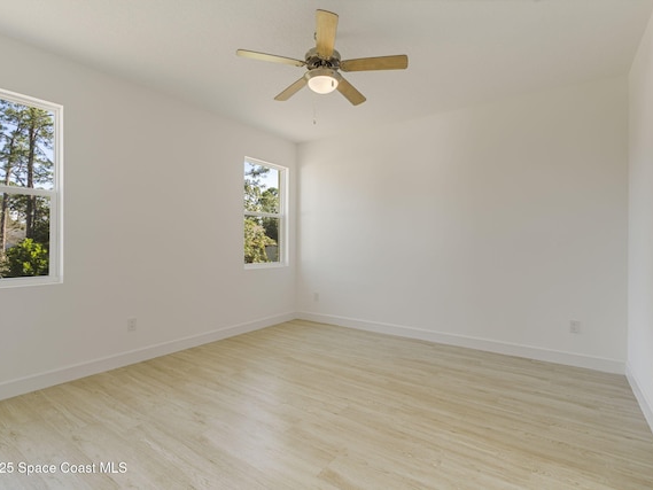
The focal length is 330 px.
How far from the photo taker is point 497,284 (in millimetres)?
3474

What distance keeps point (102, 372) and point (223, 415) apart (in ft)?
4.95

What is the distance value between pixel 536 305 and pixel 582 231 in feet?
2.77

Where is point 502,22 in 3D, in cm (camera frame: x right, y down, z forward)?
(122, -154, 221)

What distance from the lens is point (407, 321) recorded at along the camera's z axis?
4.10m

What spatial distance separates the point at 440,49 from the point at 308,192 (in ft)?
9.41

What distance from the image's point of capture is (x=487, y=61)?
2.70 m

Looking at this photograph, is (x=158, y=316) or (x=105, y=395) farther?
(x=158, y=316)

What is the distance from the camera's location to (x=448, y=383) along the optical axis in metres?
2.71

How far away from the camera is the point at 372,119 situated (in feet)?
13.3

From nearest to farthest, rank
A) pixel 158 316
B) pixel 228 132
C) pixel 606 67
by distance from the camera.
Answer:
1. pixel 606 67
2. pixel 158 316
3. pixel 228 132

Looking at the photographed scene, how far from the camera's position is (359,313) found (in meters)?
4.52

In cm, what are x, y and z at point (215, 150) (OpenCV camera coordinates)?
(-134, -114, 400)

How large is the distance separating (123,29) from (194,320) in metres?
2.79

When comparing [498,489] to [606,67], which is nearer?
[498,489]

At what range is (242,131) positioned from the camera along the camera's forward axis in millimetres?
4319

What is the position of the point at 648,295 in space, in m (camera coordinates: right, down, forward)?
(2.25, 0.35, 2.18)

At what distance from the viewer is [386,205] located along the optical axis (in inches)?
169

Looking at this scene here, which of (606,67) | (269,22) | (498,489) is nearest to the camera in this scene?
(498,489)

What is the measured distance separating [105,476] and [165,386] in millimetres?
1048

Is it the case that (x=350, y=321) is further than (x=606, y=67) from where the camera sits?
Yes

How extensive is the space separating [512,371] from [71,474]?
328 cm

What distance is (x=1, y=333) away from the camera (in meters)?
2.51
